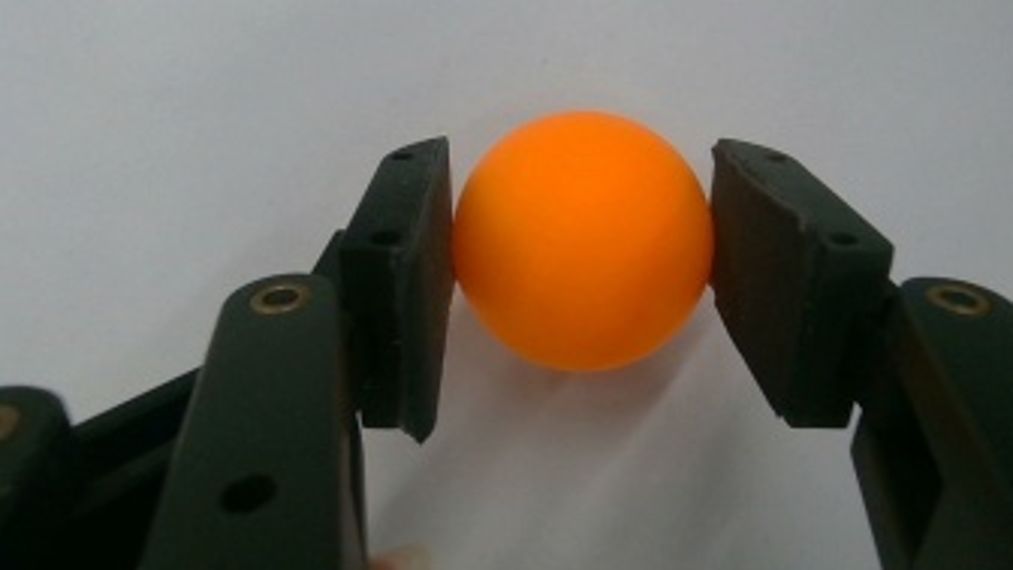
Query: Could a parallel gripper set to 2 cm close around the smooth orange ball?
[1] No [2] Yes
Result: [1] No
